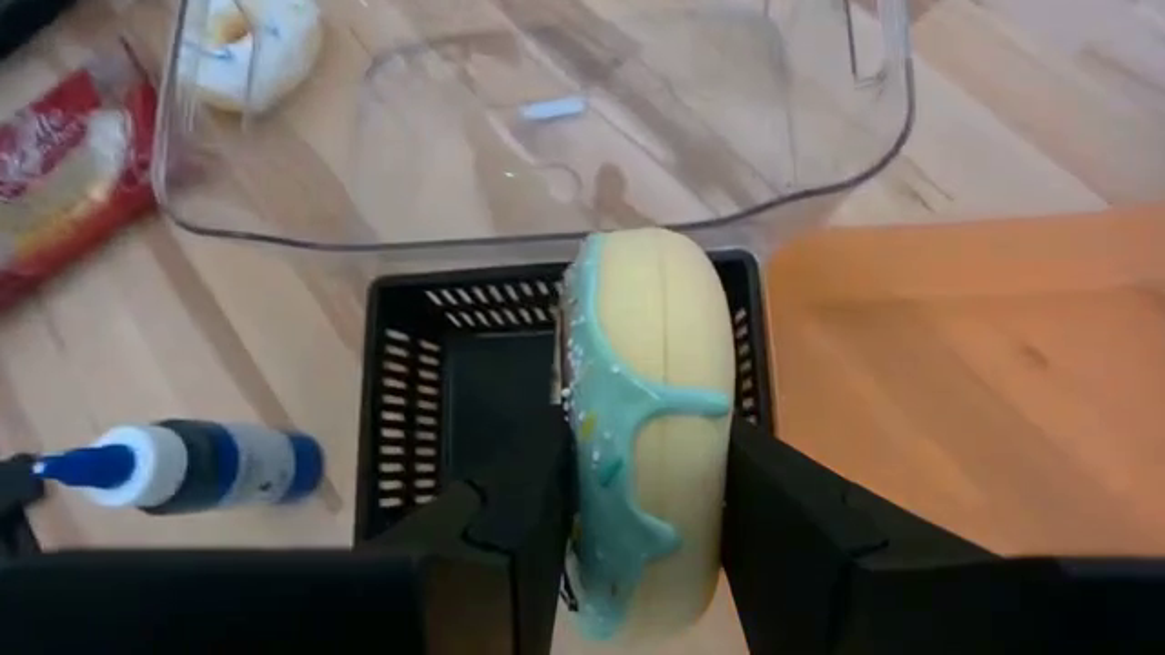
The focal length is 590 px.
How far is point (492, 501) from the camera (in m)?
0.07
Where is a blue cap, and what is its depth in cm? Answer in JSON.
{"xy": [86, 466], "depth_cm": 18.6}
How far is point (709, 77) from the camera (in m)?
0.30
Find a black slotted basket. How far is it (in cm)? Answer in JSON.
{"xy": [459, 337], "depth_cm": 28.7}
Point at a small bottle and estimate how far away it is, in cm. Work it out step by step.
Location: (168, 466)
Edge pixels: (179, 421), (179, 512)
Size in the image = 512 − 421 = 91 px
Physical size ≈ 3.3 cm
Depth = focal length × physical size ÷ size in the image = 590 × 3.3 ÷ 91 = 21.4 cm
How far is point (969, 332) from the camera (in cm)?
25.7
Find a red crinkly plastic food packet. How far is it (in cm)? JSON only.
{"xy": [79, 137], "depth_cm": 33.9}
